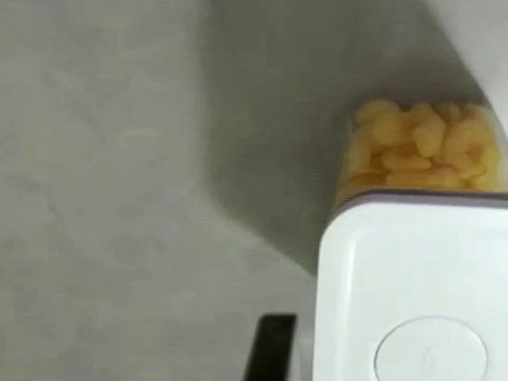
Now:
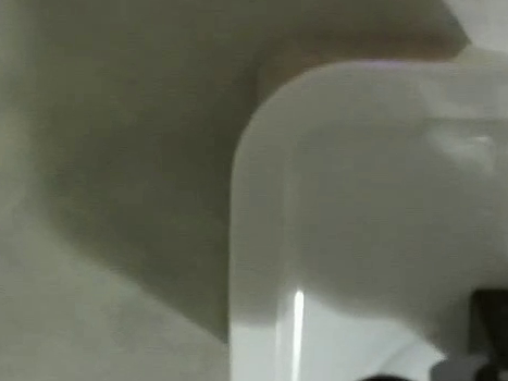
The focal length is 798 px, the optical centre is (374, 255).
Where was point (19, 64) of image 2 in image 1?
[197, 104]
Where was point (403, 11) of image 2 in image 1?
[440, 77]
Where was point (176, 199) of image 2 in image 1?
[289, 187]
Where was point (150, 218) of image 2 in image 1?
[272, 198]
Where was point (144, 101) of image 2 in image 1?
[272, 128]
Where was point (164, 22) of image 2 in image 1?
[287, 81]
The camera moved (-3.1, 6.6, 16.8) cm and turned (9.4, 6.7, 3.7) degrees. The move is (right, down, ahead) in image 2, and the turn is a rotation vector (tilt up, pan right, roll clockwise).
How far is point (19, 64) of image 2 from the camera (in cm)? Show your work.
Match in image 1: (197, 104)
Lens distortion: small
With the camera's turn undone = (197, 104) rotated by (-9.4, -6.7, -3.7) degrees = (94, 249)
Parallax in y = 249 − 64 = 185 px
Pixels from centre = 249 − 255 = -6 px
Depth = (focal length × move down − pixels from centre × move ahead) / parallax = (798 × 6.6 − (-6) × 16.8) / 185 = (5266.8 − (-100.8)) / 185 = 5367.6 / 185 = 29.0 cm
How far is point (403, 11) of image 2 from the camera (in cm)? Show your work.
Match in image 1: (440, 77)
Lens distortion: small
With the camera's turn undone = (440, 77) rotated by (-9.4, -6.7, -3.7) degrees = (339, 210)
Parallax in y = 210 − 11 = 199 px
Pixels from centre = 210 − 255 = -45 px
Depth = (focal length × move down − pixels from centre × move ahead) / parallax = (798 × 6.6 − (-45) × 16.8) / 199 = (5266.8 − (-756)) / 199 = 6022.8 / 199 = 30.3 cm
